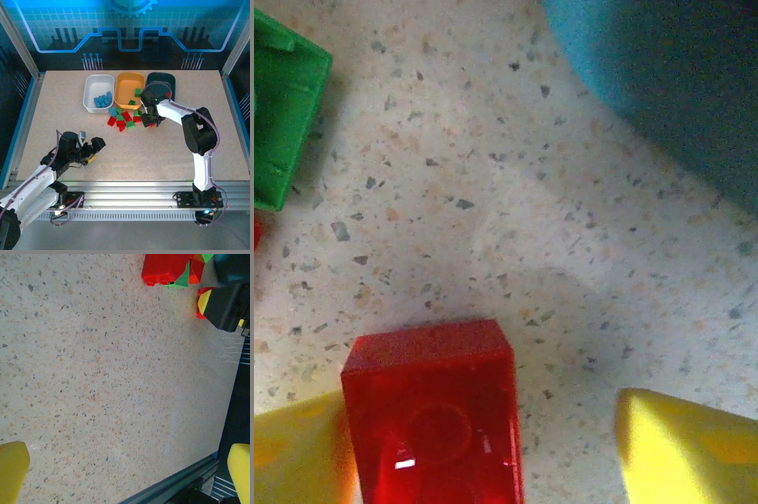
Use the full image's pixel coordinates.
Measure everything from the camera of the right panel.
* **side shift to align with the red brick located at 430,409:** 1.1 cm to the left
